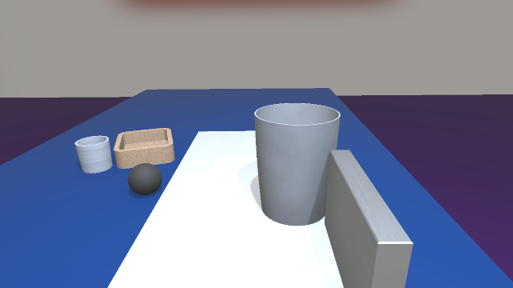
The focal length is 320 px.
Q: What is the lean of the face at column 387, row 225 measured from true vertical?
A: About 90 deg.
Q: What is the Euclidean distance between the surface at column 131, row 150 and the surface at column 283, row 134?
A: About 29.4 centimeters.
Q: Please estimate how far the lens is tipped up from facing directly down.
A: About 69 deg.
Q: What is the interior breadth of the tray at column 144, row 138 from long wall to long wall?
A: About 7.7 centimeters.
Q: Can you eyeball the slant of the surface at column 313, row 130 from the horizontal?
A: About 89 deg.
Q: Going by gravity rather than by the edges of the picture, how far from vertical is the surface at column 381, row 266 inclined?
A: About 0 deg.
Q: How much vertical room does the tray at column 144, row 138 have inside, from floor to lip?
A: About 2.2 centimeters.
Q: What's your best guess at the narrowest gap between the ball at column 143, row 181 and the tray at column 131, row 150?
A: About 7.4 centimeters.
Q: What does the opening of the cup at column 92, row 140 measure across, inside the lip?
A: About 4.2 centimeters.
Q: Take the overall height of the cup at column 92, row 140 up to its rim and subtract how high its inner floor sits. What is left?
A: About 4.4 centimeters.
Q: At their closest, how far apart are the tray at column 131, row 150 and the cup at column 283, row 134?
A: About 19.5 centimeters.
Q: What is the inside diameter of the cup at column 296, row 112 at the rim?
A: About 9.1 centimeters.
